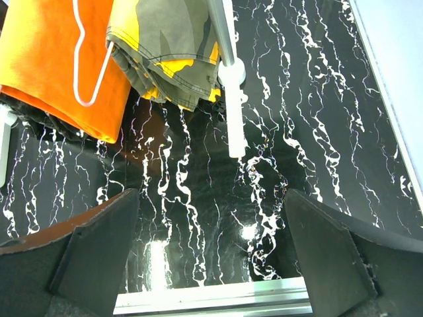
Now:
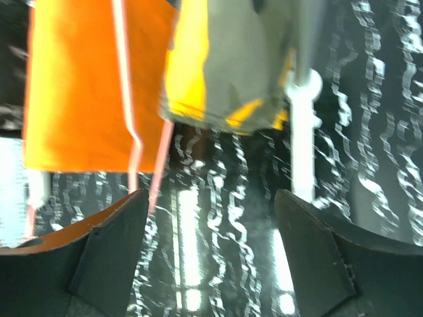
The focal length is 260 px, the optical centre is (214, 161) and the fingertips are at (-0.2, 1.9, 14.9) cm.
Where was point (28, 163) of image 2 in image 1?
out of view
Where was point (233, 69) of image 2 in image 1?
[161, 19]
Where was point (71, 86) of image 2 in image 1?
[37, 31]
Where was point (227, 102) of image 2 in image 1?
[159, 46]
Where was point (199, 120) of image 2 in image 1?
[135, 49]
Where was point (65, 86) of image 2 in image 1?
[33, 28]
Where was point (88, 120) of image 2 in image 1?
[50, 62]
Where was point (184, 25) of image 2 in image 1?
out of view
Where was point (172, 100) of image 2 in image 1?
[113, 26]
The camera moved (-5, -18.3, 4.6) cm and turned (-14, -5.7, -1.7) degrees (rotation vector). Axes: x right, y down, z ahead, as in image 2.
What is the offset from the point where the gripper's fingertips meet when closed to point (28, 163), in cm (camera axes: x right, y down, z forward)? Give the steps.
In image 1: out of view, so can't triangulate
Depth by eye ≈ 24.8 cm
Right of the camera ≈ -18.0 cm
Down from the camera ≈ 0.2 cm
Offset = (right, down, depth) - fingertips = (-18.0, 0.2, 24.8) - (-0.2, 1.9, 14.9) = (-17.8, -1.7, 9.9) cm
Between the fingers? no
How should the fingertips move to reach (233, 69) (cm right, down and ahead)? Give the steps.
In image 1: (161, 19)
Lens distortion: small
Without the rotation = (161, 19) rotated by (14, 5.7, 1.7) degrees = (186, -76)
Disparity in y = -76 - 69 = -145 px
Pixels from centre = -76 - 161 = -237 px
Depth = (focal length · move down - pixels from centre · move ahead) / disparity = (260 · (-18.3) - (-237) · 4.6) / (-145) = (-4758 - (-1090.2)) / (-145) = -3667.8 / (-145) = 25.3 cm
Right of the camera = (x - centre x) · depth / focal length = (233 - 214) · 25.3 / 260 = 1.8 cm
Down from the camera = (y - centre y) · depth / focal length = (69 - 161) · 25.3 / 260 = -9.0 cm
Offset = (right, down, depth) - fingertips = (1.8, -9.0, 25.3) - (-0.2, 1.9, 14.9) = (2.0, -10.9, 10.4) cm
Between the fingers? no
